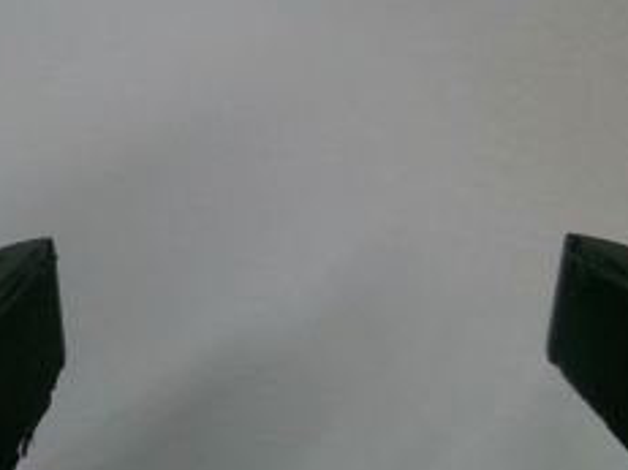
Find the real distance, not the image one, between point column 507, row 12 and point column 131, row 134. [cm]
Approx. 15.6 centimeters
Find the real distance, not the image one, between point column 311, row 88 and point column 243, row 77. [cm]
Approx. 2.4 centimeters
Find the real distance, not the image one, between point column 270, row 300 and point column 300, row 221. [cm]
Approx. 2.7 centimeters
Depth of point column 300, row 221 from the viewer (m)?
Approx. 0.169 meters
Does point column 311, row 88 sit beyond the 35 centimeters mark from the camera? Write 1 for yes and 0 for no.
0
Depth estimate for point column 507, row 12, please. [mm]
Approx. 241 millimeters
